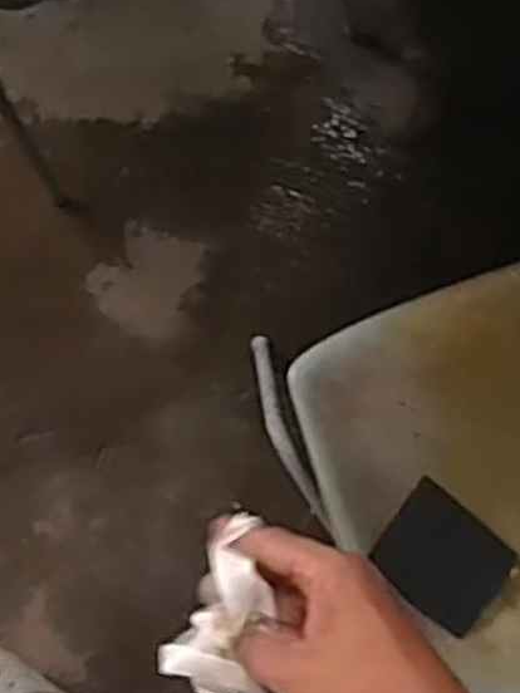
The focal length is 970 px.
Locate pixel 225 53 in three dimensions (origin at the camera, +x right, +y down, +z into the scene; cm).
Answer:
(-5.6, -47.8, 153.5)

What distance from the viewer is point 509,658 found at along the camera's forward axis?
106.4 centimetres

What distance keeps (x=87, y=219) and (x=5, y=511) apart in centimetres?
45.2

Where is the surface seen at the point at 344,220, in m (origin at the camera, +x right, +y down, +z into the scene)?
(0.133, -0.199, 1.493)

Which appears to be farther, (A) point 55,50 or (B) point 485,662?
(A) point 55,50

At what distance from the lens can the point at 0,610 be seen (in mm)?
1422

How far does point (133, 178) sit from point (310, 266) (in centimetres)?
31.3

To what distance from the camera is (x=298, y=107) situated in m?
1.53

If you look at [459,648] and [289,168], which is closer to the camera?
[459,648]

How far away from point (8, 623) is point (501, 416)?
76.5cm

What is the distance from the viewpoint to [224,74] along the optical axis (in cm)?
153.3

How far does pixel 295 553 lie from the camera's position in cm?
51.8

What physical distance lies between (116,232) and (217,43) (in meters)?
0.35

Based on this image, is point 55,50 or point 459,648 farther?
point 55,50

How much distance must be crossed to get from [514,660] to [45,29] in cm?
114.5

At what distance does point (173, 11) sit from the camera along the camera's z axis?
5.016 ft

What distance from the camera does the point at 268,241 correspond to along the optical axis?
1.50 m

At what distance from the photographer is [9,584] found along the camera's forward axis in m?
1.43

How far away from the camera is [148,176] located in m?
1.52

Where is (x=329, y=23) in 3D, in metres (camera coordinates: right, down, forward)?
(0.114, -0.529, 1.530)

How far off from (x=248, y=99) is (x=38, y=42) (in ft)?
1.15
